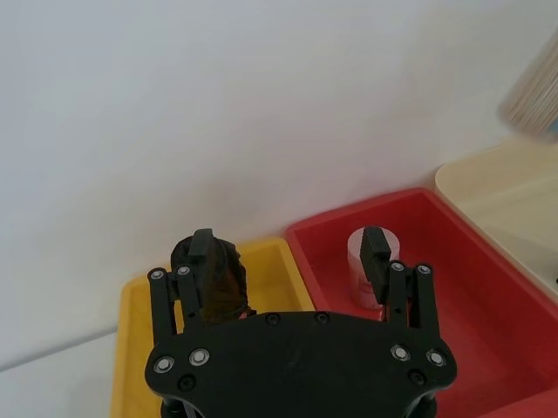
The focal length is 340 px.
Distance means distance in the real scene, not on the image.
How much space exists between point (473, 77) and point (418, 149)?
9.3cm

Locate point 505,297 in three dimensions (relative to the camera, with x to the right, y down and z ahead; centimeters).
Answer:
(21.2, 8.1, 31.7)

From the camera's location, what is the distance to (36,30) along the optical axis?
0.223 meters

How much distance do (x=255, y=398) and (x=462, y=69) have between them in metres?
0.388

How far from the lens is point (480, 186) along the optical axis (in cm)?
46.8

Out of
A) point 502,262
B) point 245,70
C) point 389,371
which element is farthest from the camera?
point 502,262

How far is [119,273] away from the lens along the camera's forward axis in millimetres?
356

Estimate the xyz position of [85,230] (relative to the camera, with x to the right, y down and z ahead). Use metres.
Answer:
(-0.176, 0.018, 0.311)

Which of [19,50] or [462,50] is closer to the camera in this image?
[19,50]

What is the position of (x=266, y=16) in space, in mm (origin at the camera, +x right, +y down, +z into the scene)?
(-9, -153, 269)

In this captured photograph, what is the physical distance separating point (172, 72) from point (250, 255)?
7.93 inches

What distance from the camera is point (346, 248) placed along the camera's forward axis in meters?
0.423

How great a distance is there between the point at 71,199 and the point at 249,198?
0.530 ft

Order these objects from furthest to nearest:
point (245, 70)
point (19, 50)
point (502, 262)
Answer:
point (502, 262)
point (245, 70)
point (19, 50)

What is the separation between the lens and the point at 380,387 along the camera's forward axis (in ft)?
0.317

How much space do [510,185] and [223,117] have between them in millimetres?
422

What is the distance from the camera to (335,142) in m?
0.359

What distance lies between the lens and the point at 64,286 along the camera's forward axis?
0.342m

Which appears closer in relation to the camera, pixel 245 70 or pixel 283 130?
pixel 245 70

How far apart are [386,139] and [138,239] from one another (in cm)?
28.2

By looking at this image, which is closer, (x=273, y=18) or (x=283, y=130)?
(x=273, y=18)

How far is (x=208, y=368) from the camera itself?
104mm

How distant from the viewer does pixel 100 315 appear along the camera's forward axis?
38.8 centimetres
